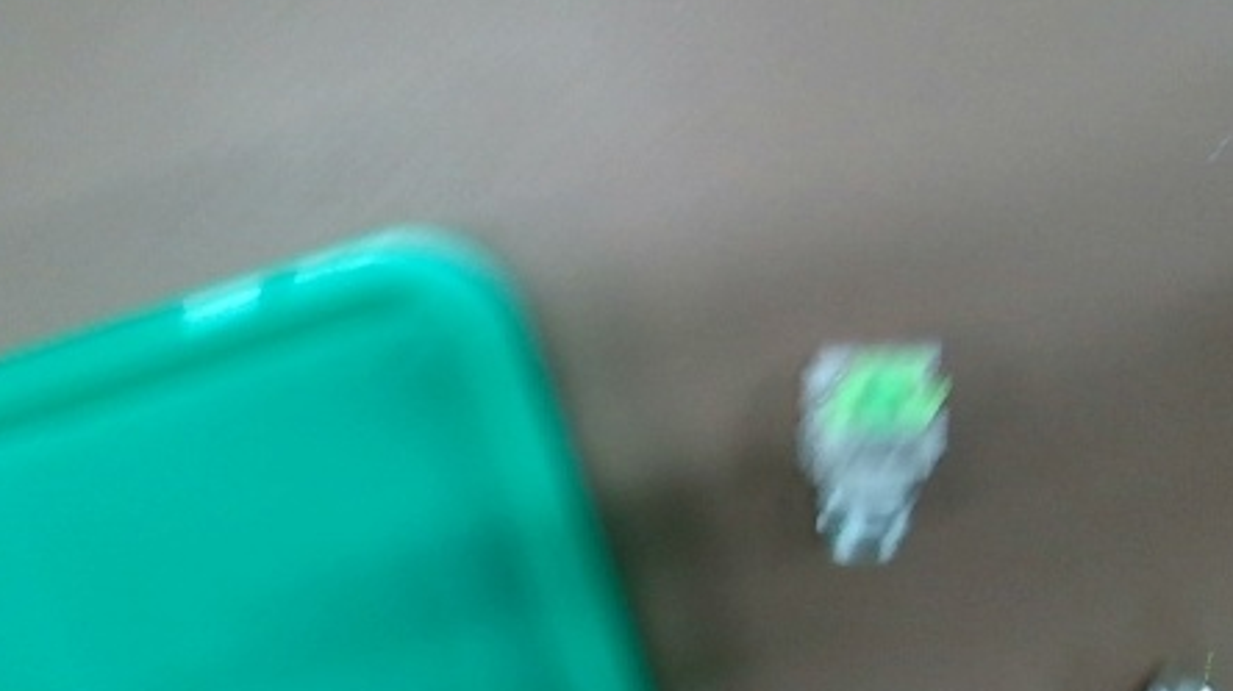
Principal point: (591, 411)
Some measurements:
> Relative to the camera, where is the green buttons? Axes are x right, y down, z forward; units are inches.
[3.5, 0.4, 13.6]
